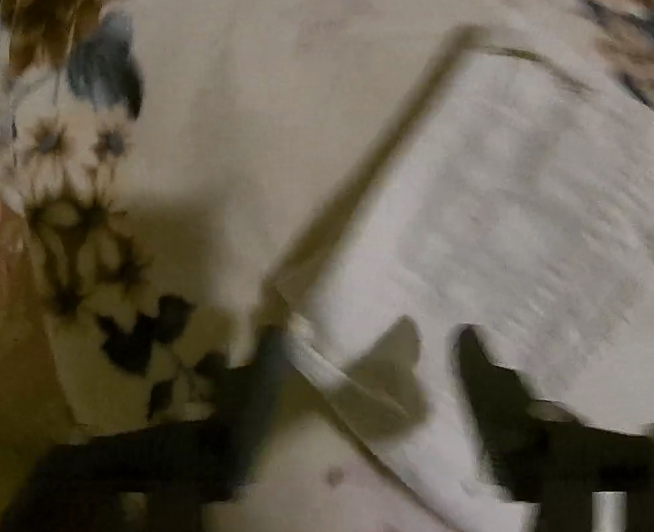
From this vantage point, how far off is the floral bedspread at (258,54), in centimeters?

That's 15.4 centimeters.

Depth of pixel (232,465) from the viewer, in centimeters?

7.0 centimeters or so.

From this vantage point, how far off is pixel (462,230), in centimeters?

Pixel (462,230) sits about 15.3 centimeters away.

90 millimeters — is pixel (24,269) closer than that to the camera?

no

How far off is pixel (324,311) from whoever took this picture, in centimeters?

That's 15.1 centimeters.

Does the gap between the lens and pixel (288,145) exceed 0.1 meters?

yes

